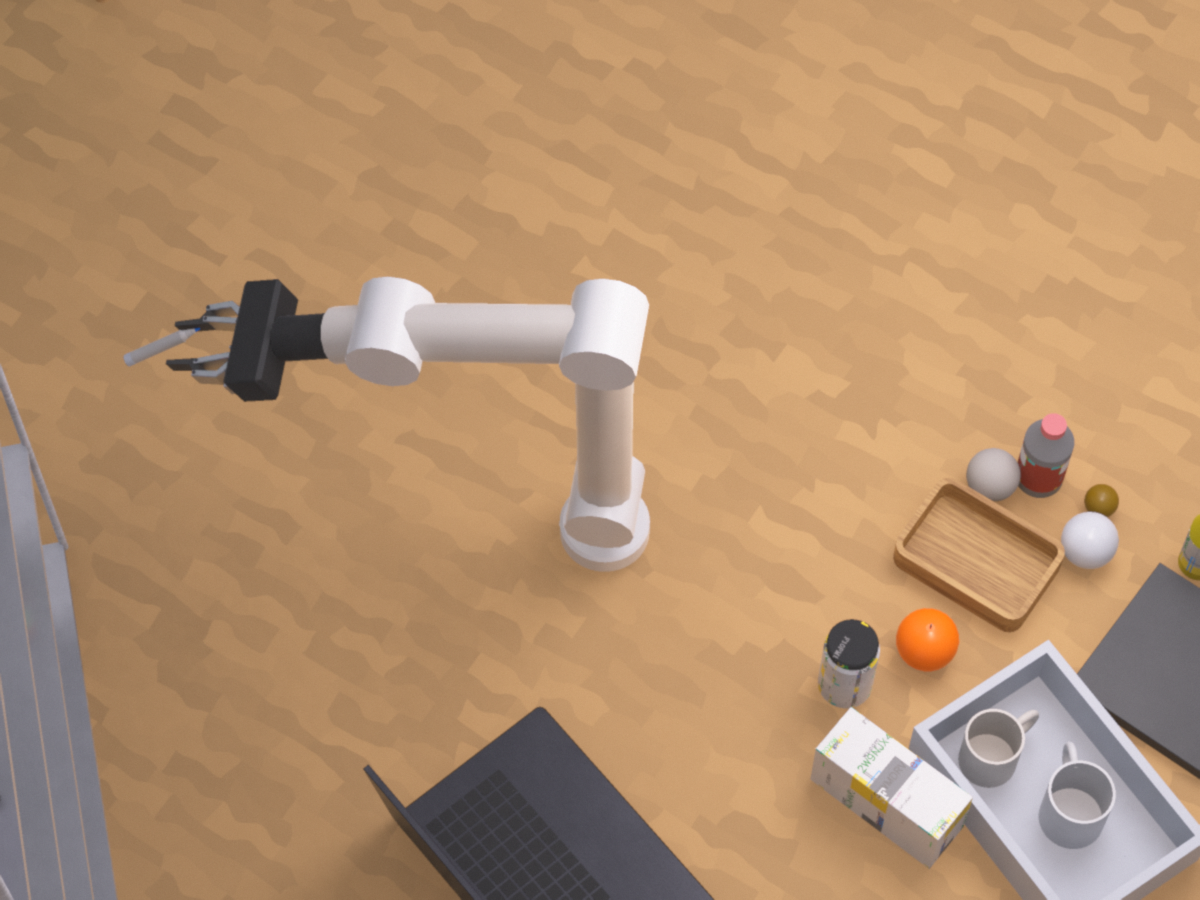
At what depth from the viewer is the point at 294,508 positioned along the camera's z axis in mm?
3622

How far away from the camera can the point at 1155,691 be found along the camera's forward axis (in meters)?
3.486

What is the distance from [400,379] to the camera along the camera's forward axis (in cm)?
323.7

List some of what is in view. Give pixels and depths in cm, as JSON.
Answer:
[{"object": "ball", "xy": [993, 474], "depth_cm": 357.4}, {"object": "box", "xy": [890, 787], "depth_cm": 334.6}]

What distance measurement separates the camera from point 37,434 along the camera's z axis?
12.042ft

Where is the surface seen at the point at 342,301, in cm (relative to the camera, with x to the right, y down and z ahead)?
(-33.3, -19.2, 376.0)

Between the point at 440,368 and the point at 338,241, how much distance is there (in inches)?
9.24

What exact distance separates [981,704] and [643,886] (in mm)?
459

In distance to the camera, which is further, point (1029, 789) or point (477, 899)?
point (1029, 789)

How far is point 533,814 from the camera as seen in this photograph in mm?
3423

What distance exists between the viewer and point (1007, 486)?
11.746 feet

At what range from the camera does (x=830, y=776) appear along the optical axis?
340.2cm

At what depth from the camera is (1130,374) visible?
3.711m

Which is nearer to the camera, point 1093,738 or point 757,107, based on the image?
point 1093,738

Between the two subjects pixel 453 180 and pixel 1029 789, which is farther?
pixel 453 180

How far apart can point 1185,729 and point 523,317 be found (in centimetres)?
96.1

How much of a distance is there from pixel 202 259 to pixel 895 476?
3.092 ft

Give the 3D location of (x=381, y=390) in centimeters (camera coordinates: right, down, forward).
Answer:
(-27.8, -7.6, 370.0)
